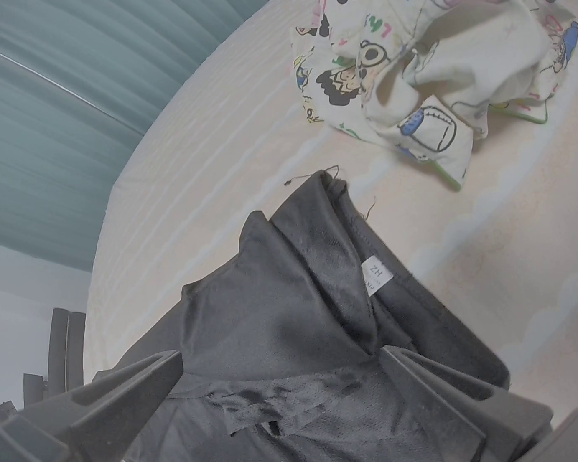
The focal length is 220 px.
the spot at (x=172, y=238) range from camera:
31.5 centimeters
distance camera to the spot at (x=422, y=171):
14.5 centimeters
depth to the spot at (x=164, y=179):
44.1 centimeters
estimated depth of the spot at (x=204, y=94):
54.5 centimeters
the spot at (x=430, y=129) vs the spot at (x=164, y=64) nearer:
the spot at (x=430, y=129)
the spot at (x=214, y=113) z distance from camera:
41.6 centimeters
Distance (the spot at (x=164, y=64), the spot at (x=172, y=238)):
135.8 centimeters
